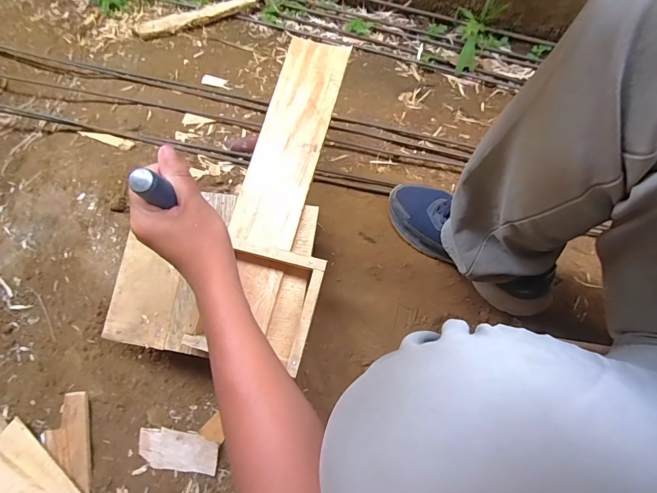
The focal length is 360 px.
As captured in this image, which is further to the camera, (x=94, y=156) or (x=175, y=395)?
(x=94, y=156)

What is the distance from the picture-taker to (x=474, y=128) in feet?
2.474

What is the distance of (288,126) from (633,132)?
16.75 inches

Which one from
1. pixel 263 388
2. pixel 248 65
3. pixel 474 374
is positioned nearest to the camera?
pixel 474 374

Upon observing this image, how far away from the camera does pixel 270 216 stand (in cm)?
52.8

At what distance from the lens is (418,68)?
79.6 cm

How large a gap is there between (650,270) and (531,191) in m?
0.121

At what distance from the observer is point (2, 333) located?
61.8 cm

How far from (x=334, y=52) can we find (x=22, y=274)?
62.3 cm

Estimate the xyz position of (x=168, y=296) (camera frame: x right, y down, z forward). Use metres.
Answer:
(-0.221, 0.069, 0.505)

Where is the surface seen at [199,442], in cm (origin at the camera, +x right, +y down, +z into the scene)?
(-20.1, 30.5, 56.7)

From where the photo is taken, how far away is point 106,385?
586 millimetres

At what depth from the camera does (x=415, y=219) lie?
0.605 meters

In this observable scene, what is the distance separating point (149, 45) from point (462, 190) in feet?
2.709

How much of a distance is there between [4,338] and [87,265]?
0.204 metres

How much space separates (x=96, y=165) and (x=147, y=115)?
0.513 feet

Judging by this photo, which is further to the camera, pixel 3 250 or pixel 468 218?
pixel 3 250

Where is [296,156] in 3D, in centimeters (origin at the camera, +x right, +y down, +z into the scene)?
(-4.7, -13.4, 54.2)

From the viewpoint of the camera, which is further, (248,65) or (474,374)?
(248,65)

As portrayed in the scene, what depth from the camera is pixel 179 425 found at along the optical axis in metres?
0.587

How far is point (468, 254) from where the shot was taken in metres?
0.501

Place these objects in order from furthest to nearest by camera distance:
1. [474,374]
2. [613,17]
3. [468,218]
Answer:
[468,218]
[613,17]
[474,374]

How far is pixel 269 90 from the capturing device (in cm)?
79.9
